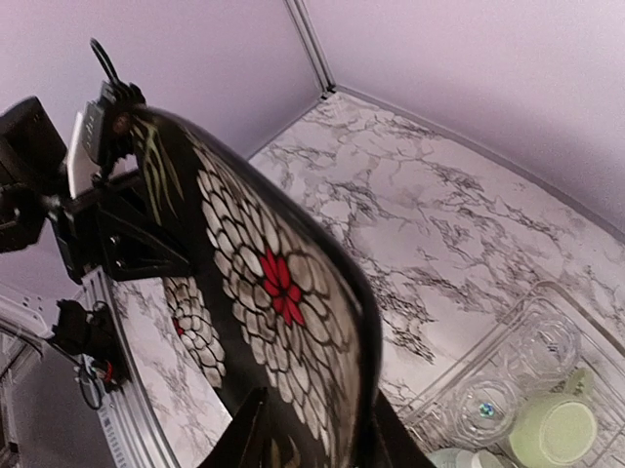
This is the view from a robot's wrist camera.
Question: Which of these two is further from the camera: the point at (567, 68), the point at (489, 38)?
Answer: The point at (489, 38).

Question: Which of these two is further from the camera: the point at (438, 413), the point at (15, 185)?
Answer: The point at (438, 413).

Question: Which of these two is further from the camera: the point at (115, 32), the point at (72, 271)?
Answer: The point at (115, 32).

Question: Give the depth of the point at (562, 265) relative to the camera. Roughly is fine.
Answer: Roughly 37 centimetres.

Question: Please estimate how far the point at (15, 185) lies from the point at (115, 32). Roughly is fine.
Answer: Roughly 42 centimetres.

